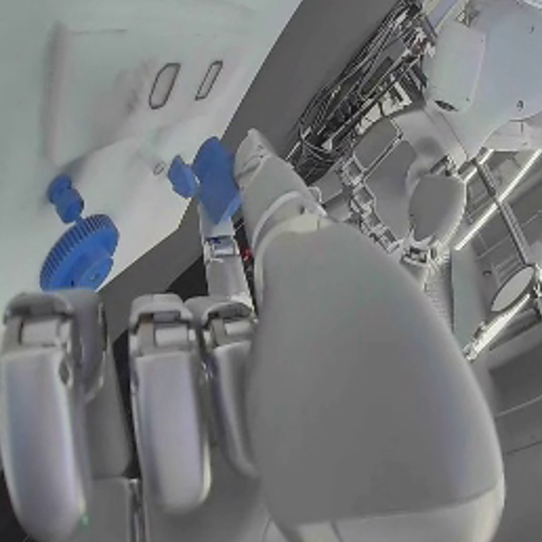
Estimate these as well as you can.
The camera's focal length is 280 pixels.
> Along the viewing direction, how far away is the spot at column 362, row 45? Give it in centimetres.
Somewhere near 43.1 centimetres.
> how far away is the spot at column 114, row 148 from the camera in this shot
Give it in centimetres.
The camera is 13.8 centimetres from the spot at column 114, row 148.
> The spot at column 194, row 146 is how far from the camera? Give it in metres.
Estimated at 0.218 metres.
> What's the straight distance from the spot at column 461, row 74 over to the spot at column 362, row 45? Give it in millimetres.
About 375 millimetres.
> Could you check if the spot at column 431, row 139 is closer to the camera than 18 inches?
yes
